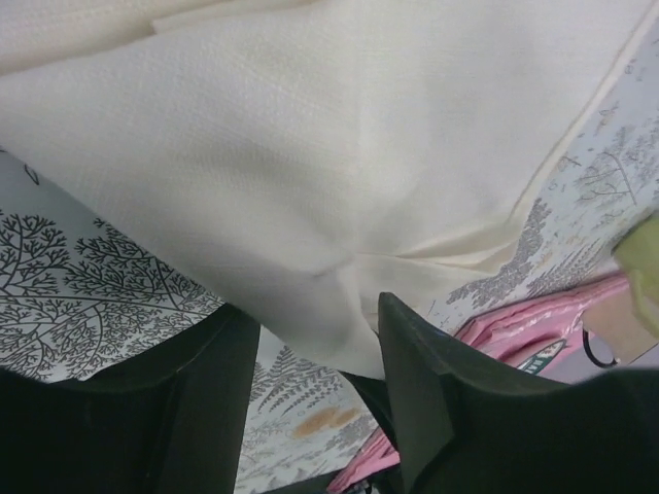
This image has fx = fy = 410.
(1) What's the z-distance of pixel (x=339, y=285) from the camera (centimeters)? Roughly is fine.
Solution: 14 centimeters
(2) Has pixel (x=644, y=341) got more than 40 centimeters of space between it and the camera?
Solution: yes
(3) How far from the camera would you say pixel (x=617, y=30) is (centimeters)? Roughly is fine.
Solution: 16 centimeters
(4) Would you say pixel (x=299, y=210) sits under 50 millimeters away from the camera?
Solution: no
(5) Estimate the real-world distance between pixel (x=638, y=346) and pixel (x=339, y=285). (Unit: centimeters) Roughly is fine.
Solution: 56 centimeters
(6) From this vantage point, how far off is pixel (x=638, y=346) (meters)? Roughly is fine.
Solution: 0.52 meters
